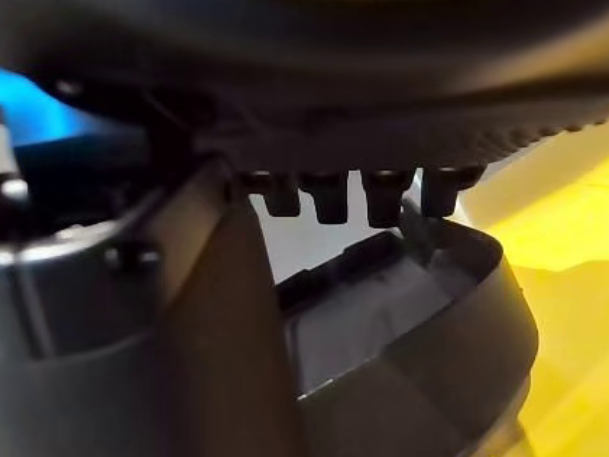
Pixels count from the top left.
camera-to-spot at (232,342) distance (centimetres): 6.0
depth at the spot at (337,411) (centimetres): 10.1
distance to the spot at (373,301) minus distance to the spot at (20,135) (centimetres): 15.5
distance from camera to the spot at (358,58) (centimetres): 4.9
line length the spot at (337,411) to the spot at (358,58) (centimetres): 8.1
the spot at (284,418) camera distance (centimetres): 7.3
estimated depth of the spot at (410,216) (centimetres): 18.8
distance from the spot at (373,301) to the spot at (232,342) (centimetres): 15.5
